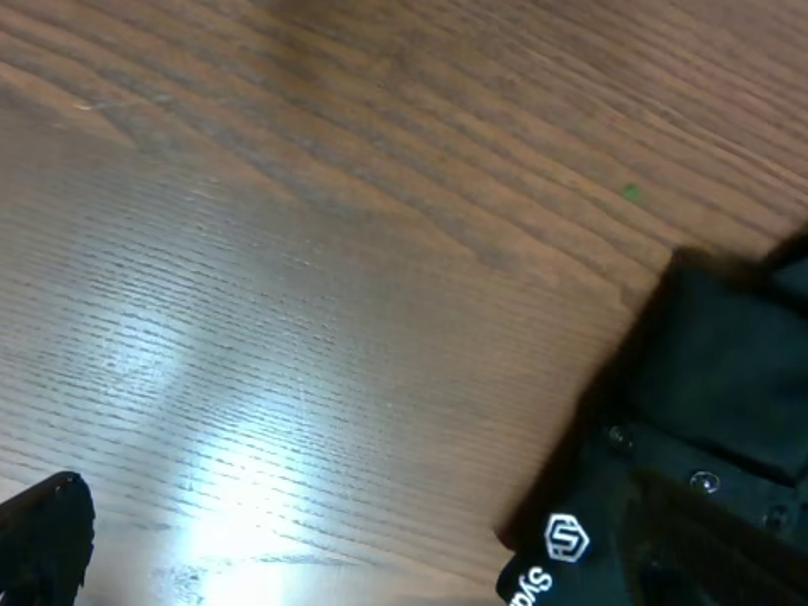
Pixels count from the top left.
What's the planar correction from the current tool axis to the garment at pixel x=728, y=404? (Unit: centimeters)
Right 18.5 centimeters and down 8.4 centimeters
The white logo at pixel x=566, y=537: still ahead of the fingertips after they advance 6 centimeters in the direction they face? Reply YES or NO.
YES
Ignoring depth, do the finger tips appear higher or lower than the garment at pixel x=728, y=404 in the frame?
Lower
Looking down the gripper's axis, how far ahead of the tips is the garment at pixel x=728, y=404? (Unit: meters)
Approx. 0.140 meters
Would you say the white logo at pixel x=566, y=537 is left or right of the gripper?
Right
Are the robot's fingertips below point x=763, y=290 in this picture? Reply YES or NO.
YES
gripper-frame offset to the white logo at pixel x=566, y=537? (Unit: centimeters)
Right 11.4 centimeters, down 15.4 centimeters and forward 12.3 centimeters
